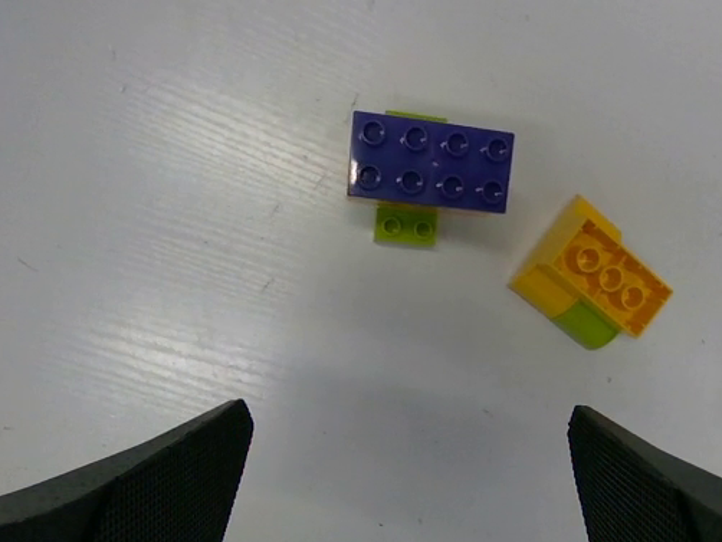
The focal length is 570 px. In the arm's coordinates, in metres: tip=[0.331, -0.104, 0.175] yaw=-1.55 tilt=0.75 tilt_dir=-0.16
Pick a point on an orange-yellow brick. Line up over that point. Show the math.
Orange-yellow brick: pixel (583, 263)
Spot straight below the gripper: (370, 334)
Error right in the image ≈ 0.108 m
Error up in the image ≈ 0.040 m
Image right, in the arm's axes = (cos(yaw), sin(yaw)) = (cos(-1.55), sin(-1.55)) = (0.021, -1.000)
Image up, in the arm's axes = (-sin(yaw), cos(yaw)) = (1.000, 0.021)
Move = error right × image right + error up × image up = 0.108 × (0.021, -1.000) + 0.040 × (1.000, 0.021) = (0.042, -0.107) m
Target = tip + move = (0.331, -0.104) + (0.042, -0.107) = (0.373, -0.211) m
Length of the move = √(0.042² + (-0.107)²) = 0.115 m
Lined up before moving (within 0.02 m)? 0.115 ≥ 0.02, so no
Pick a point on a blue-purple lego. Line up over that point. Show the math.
Blue-purple lego: pixel (407, 161)
Spot straight below the gripper: (370, 334)
Error right in the image ≈ 0.009 m
Error up in the image ≈ 0.077 m
Image right, in the arm's axes = (cos(yaw), sin(yaw)) = (cos(-1.55), sin(-1.55)) = (0.021, -1.000)
Image up, in the arm's axes = (-sin(yaw), cos(yaw)) = (1.000, 0.021)
Move = error right × image right + error up × image up = 0.009 × (0.021, -1.000) + 0.077 × (1.000, 0.021) = (0.077, -0.007) m
Target = tip + move = (0.331, -0.104) + (0.077, -0.007) = (0.408, -0.111) m
Length of the move = √(0.077² + (-0.007)²) = 0.077 m
Lined up before moving (within 0.02 m)? 0.077 ≥ 0.02, so no
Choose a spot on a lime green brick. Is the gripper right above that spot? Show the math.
Lime green brick: pixel (580, 321)
Spot straight below the gripper: (370, 334)
Error right in the image ≈ 0.113 m
Error up in the image ≈ 0.009 m
Image right, in the arm's axes = (cos(yaw), sin(yaw)) = (cos(-1.55), sin(-1.55)) = (0.021, -1.000)
Image up, in the arm's axes = (-sin(yaw), cos(yaw)) = (1.000, 0.021)
Move = error right × image right + error up × image up = 0.113 × (0.021, -1.000) + 0.009 × (1.000, 0.021) = (0.011, -0.113) m
Target = tip + move = (0.331, -0.104) + (0.011, -0.113) = (0.342, -0.217) m
Length of the move = √(0.011² + (-0.113)²) = 0.114 m
Lined up (within 0.02 m)? 0.114 ≥ 0.02, so no
